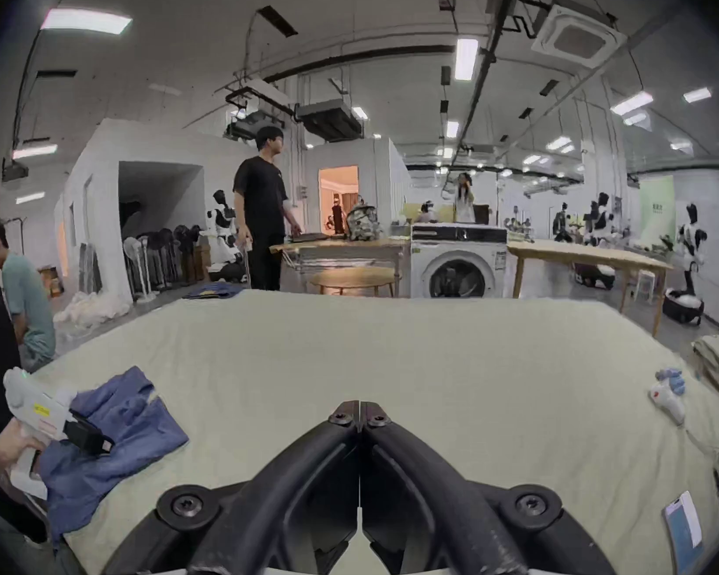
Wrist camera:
- Tell me the distance from the camera to the spot at pixel <324, 177>. Give it in centimetres.
- Roughly 661.8 cm.
- Depth estimate for the spot at pixel <502, 325>, please. Give it in centimetres.
- I'd estimate 69.4 cm.
- what depth is the spot at pixel <208, 343> at
Give it in centimetres.
- Approximately 63.1 cm.
- Roughly how far is the spot at pixel <324, 177> from the spot at pixel <439, 357> in the actual scene (centimetres)?
- I'd say 699.7 cm.
- Check whether the distance from the camera to the spot at pixel <231, 196> is below 1000 cm.
- Yes
- Please verify whether the lens is less than 30 cm from the spot at pixel <284, 379>.
- No
- I want to know how far the spot at pixel <350, 129> is from the camera. Give it in centimetres.
- 534.8 cm from the camera.
- Find the depth of the spot at pixel <439, 357>. Give it in centimetres.
- The camera is 55.9 cm from the spot at pixel <439, 357>.
